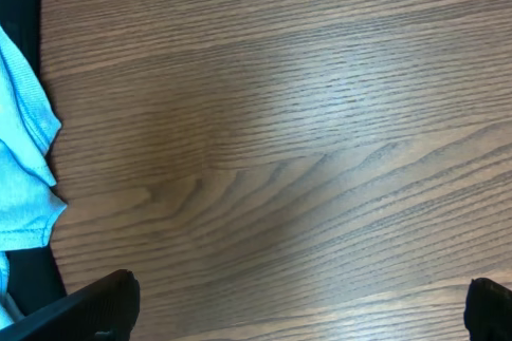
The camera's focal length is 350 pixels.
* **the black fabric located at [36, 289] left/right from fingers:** Left: 7.7 inches.
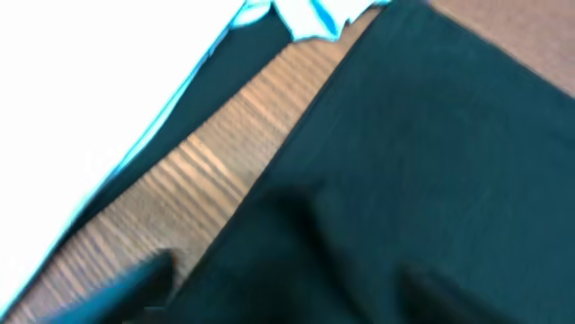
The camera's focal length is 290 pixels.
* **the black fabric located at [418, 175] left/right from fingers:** Right: 3.3 inches.
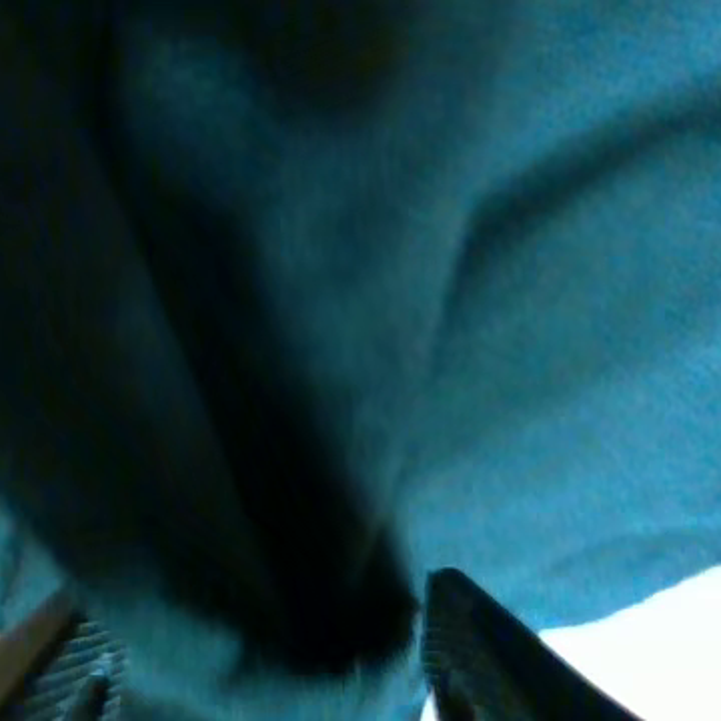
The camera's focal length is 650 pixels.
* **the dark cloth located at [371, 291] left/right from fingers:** Right: 0.6 inches.
